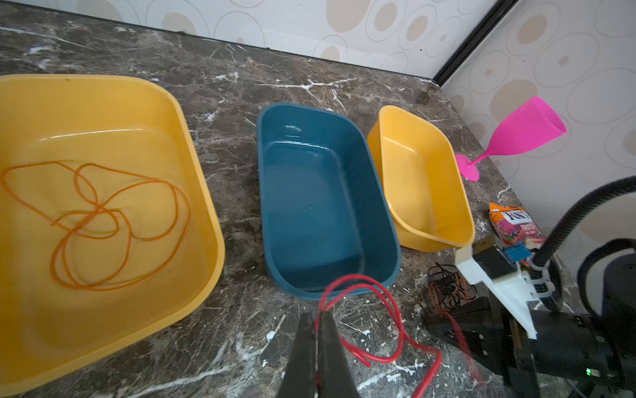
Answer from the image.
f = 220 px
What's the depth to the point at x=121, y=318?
19.7 centimeters

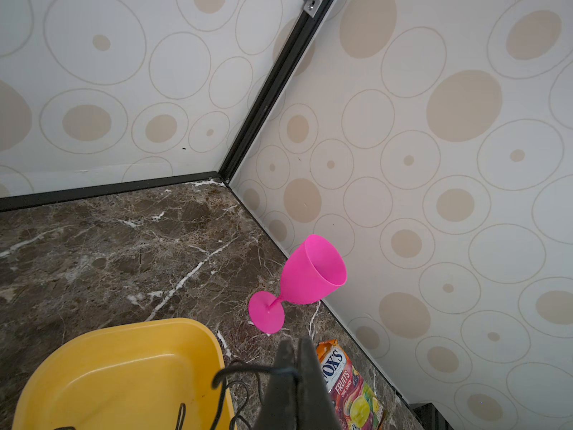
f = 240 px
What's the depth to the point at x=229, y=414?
25.3 centimeters

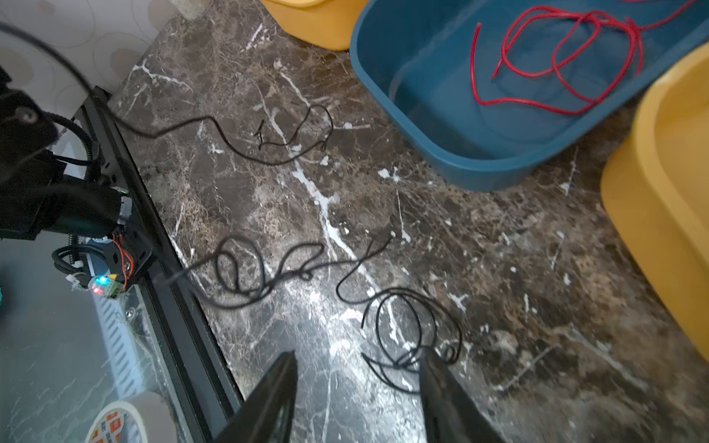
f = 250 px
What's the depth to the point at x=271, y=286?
23.7 centimeters

